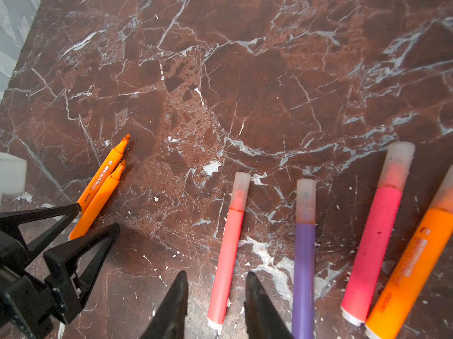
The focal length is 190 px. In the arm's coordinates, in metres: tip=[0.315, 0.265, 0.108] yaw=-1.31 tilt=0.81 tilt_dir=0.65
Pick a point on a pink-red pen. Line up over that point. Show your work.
Pink-red pen: pixel (226, 249)
Spot straight below the gripper: (250, 254)
Offset right in the image ≈ -0.019 m
Offset up in the image ≈ 0.004 m
Image right, in the arm's axes = (cos(yaw), sin(yaw)) = (cos(-1.31), sin(-1.31)) = (0.258, -0.966)
Image up, in the arm's axes = (-sin(yaw), cos(yaw)) = (0.966, 0.258)
Move = offset right × image right + offset up × image up = -0.019 × (0.258, -0.966) + 0.004 × (0.966, 0.258) = (-0.001, 0.019) m
New position = tip + move = (0.315, 0.265) + (-0.001, 0.019) = (0.314, 0.284) m
Distance to move = √((-0.001)² + 0.019²) = 0.019 m
Lined up already (within 0.02 m)? 0.019 < 0.02, so yes
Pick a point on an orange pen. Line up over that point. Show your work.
Orange pen: pixel (416, 267)
Spot straight below the gripper: (250, 254)
Offset right in the image ≈ 0.116 m
Offset up in the image ≈ -0.002 m
Image right, in the arm's axes = (cos(yaw), sin(yaw)) = (cos(-1.31), sin(-1.31)) = (0.258, -0.966)
Image up, in the arm's axes = (-sin(yaw), cos(yaw)) = (0.966, 0.258)
Move = offset right × image right + offset up × image up = 0.116 × (0.258, -0.966) + (-0.002) × (0.966, 0.258) = (0.028, -0.113) m
New position = tip + move = (0.315, 0.265) + (0.028, -0.113) = (0.343, 0.152) m
Distance to move = √(0.028² + (-0.113)²) = 0.116 m
Lined up already (within 0.02 m)? 0.116 ≥ 0.02, so no
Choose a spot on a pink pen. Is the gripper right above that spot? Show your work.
Pink pen: pixel (375, 243)
Spot straight below the gripper: (250, 254)
Offset right in the image ≈ 0.095 m
Offset up in the image ≈ 0.012 m
Image right, in the arm's axes = (cos(yaw), sin(yaw)) = (cos(-1.31), sin(-1.31)) = (0.258, -0.966)
Image up, in the arm's axes = (-sin(yaw), cos(yaw)) = (0.966, 0.258)
Move = offset right × image right + offset up × image up = 0.095 × (0.258, -0.966) + 0.012 × (0.966, 0.258) = (0.036, -0.089) m
New position = tip + move = (0.315, 0.265) + (0.036, -0.089) = (0.351, 0.176) m
Distance to move = √(0.036² + (-0.089)²) = 0.096 m
Lined up (within 0.02 m)? 0.096 ≥ 0.02, so no
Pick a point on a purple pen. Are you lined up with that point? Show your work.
Purple pen: pixel (304, 264)
Spot straight below the gripper: (250, 254)
Offset right in the image ≈ 0.047 m
Offset up in the image ≈ -0.004 m
Image right, in the arm's axes = (cos(yaw), sin(yaw)) = (cos(-1.31), sin(-1.31)) = (0.258, -0.966)
Image up, in the arm's axes = (-sin(yaw), cos(yaw)) = (0.966, 0.258)
Move = offset right × image right + offset up × image up = 0.047 × (0.258, -0.966) + (-0.004) × (0.966, 0.258) = (0.008, -0.046) m
New position = tip + move = (0.315, 0.265) + (0.008, -0.046) = (0.323, 0.219) m
Distance to move = √(0.008² + (-0.046)²) = 0.047 m
Lined up (within 0.02 m)? 0.047 ≥ 0.02, so no
